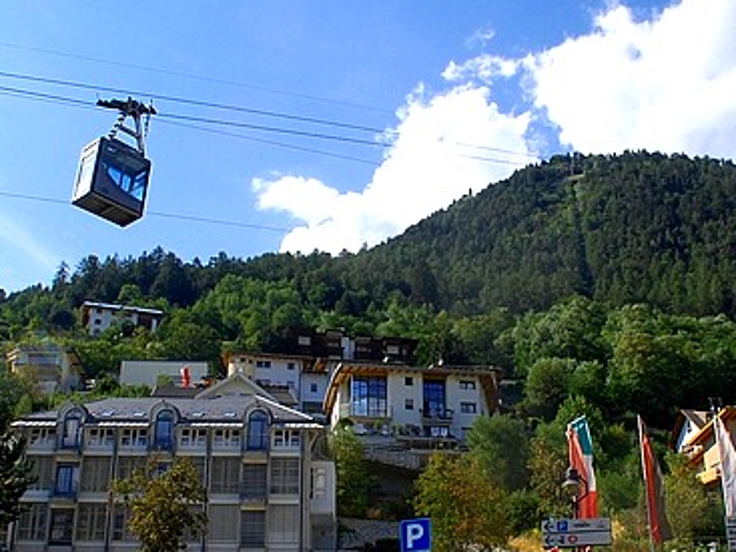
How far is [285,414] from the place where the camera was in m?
51.8

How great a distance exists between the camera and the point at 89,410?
53.4m

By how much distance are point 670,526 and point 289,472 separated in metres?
19.6

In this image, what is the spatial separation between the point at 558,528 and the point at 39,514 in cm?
4052

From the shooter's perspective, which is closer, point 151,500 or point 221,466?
point 151,500

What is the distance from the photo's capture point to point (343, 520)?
53028 millimetres

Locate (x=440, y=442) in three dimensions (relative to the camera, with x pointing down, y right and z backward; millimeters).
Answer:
(13822, 5988, -77309)

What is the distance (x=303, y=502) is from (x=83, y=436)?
12750mm

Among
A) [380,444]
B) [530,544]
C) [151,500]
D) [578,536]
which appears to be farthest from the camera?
[380,444]

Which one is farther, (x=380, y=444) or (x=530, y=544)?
(x=380, y=444)

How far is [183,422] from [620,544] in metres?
24.5

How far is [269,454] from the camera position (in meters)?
49.7

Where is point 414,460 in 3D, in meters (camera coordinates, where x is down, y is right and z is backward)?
(13.55, 3.39, -68.44)

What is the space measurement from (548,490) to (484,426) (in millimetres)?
15999

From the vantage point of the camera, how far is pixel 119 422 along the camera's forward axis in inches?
2045

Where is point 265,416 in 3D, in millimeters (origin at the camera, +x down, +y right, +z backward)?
(7604, -5496, -50900)

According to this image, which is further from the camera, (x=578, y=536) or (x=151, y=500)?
(x=151, y=500)

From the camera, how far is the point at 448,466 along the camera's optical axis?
40.5 meters

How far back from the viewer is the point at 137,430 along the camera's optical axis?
5156cm

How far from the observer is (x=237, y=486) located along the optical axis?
162ft

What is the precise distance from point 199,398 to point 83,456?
9.53 meters

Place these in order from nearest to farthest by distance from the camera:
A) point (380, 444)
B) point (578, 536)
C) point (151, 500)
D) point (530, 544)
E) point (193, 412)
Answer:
point (578, 536) < point (151, 500) < point (530, 544) < point (193, 412) < point (380, 444)

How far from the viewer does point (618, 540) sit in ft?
127
